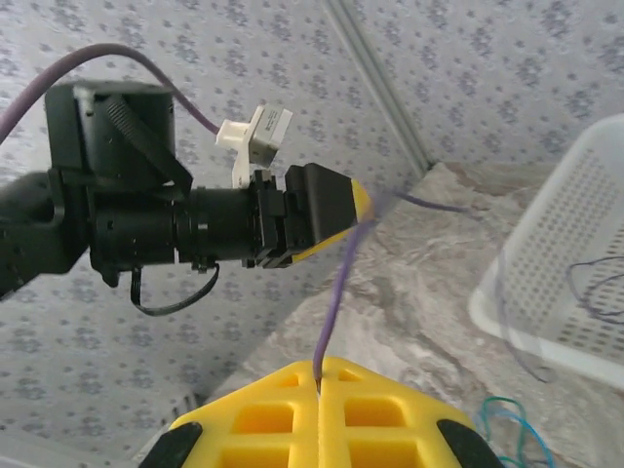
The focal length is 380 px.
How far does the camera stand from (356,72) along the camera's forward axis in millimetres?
806

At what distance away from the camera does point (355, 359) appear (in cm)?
58.1

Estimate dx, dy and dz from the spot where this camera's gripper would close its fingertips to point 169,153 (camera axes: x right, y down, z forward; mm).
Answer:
(-91, -86, 143)

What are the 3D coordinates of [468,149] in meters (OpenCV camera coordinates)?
(0.325, -0.178, 0.793)

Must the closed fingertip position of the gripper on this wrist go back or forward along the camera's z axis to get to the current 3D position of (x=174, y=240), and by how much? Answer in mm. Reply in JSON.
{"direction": "forward", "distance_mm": 165}

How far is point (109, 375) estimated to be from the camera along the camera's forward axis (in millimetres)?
688

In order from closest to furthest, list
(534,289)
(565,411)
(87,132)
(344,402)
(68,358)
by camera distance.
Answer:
(344,402) < (87,132) < (565,411) < (534,289) < (68,358)

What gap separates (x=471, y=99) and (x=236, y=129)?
0.545m

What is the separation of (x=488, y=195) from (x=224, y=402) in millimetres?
696

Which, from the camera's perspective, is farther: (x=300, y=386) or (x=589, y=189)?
(x=589, y=189)

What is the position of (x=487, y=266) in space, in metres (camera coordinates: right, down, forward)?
(0.257, 0.048, 0.560)

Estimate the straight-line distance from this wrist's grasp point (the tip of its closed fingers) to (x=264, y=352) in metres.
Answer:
0.662

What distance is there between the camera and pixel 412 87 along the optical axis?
0.782m

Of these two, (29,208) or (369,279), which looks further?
(369,279)

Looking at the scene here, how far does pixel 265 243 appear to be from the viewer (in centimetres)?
25.4

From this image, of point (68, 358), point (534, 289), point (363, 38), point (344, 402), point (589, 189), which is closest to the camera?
point (344, 402)

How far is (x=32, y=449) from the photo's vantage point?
371mm

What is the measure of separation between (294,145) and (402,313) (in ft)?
1.285

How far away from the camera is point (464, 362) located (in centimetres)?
47.1

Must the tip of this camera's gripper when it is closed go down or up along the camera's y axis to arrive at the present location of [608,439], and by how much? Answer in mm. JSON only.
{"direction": "down", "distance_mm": 147}

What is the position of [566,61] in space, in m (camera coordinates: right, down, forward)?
(0.351, -0.239, 0.521)

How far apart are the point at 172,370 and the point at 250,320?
177mm

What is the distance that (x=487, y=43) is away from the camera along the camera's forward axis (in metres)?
0.589

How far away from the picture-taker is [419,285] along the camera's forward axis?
61.4 cm

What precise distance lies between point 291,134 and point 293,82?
99 millimetres

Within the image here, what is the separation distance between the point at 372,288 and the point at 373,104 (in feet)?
1.365
